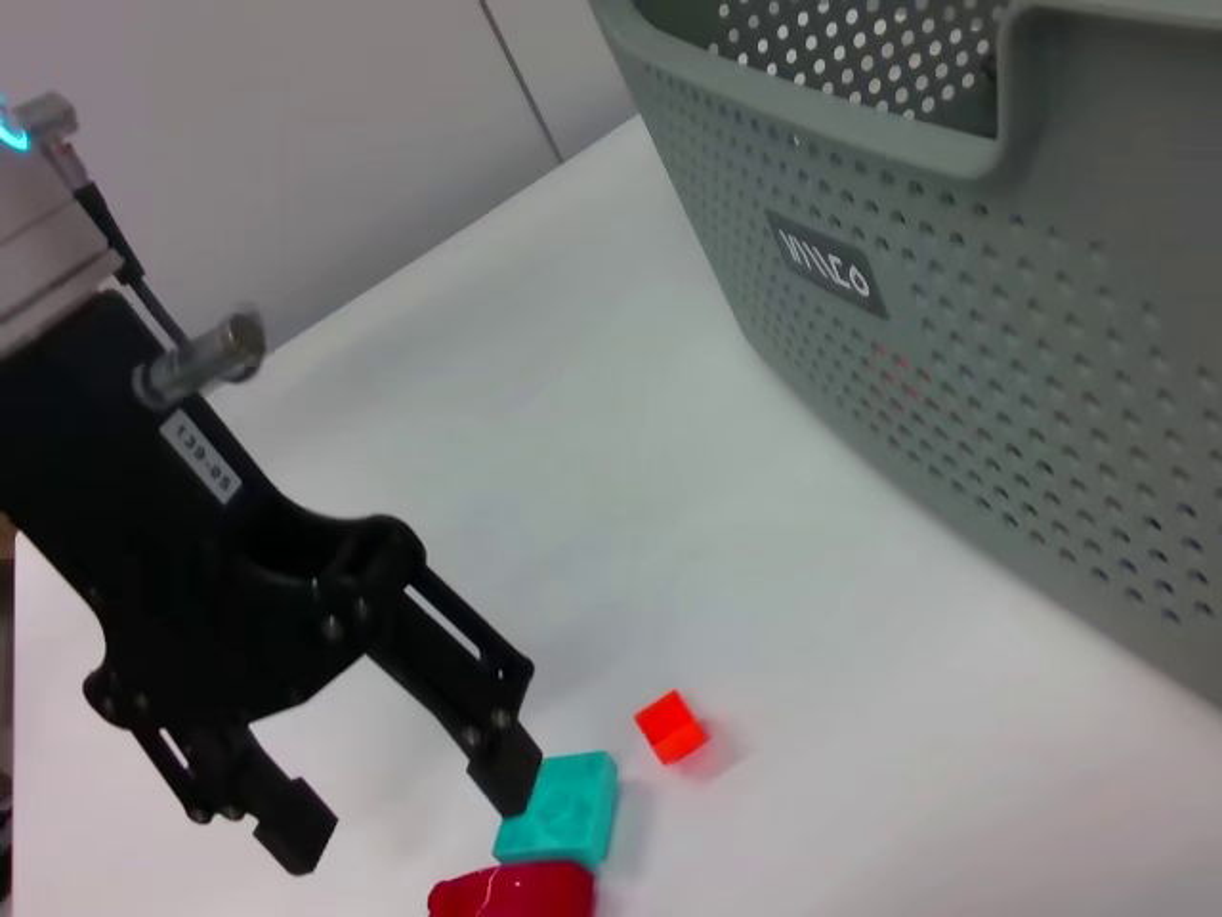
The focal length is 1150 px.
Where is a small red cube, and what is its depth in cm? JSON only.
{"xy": [669, 726], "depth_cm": 33.6}
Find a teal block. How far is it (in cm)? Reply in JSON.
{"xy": [564, 809], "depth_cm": 33.3}
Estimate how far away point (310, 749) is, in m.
0.415
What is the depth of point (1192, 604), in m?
0.251
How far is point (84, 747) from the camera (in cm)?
47.6
